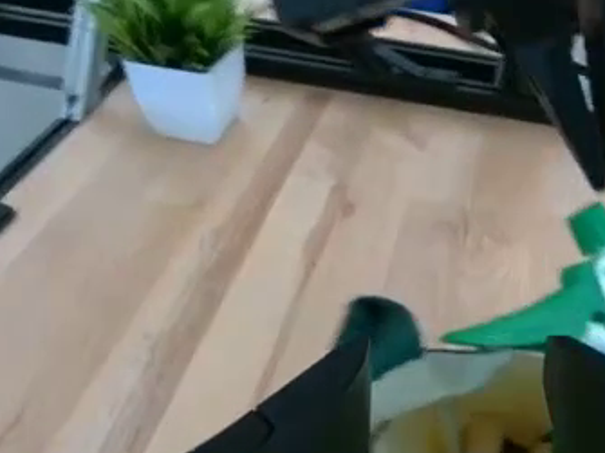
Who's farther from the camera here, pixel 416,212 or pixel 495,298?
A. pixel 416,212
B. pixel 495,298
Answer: A
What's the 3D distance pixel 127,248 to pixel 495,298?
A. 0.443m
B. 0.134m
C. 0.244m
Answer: C
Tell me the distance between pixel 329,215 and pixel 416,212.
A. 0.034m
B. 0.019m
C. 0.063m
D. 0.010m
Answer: C
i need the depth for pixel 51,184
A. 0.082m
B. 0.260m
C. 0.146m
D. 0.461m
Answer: D
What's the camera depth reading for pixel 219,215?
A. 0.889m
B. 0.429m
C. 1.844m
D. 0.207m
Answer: B
